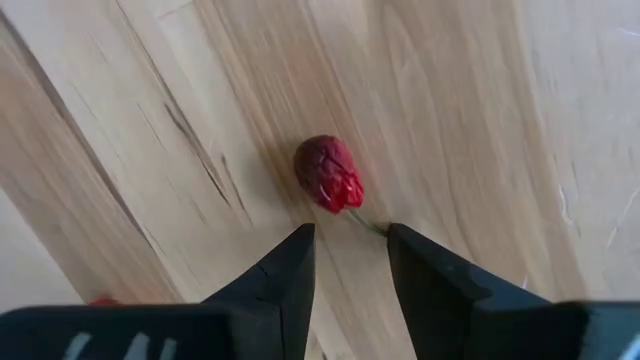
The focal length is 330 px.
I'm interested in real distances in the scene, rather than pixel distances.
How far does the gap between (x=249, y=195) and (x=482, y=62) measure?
2.94 inches

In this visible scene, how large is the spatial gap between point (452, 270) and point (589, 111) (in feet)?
0.186

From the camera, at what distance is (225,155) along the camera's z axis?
3.84 inches

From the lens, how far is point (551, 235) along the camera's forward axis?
0.309 feet

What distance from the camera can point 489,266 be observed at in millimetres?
99

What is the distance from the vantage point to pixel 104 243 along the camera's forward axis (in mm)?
112

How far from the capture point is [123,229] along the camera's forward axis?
0.109 m

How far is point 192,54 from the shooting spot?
0.090m

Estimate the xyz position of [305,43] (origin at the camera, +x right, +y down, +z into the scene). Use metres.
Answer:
(-0.005, -0.037, 0.086)

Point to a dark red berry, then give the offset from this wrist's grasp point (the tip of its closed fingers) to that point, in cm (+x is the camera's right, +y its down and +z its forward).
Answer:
(328,174), offset (-1.0, -2.1, -1.7)

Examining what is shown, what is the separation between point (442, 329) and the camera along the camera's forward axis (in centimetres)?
6.9

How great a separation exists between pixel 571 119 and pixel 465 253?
4.7 centimetres

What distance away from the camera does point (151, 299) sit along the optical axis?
0.120 m

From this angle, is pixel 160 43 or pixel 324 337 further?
pixel 324 337

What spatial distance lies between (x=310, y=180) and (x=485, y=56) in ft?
0.185

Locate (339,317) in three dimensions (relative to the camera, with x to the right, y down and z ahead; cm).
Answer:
(0.5, 4.6, 11.0)
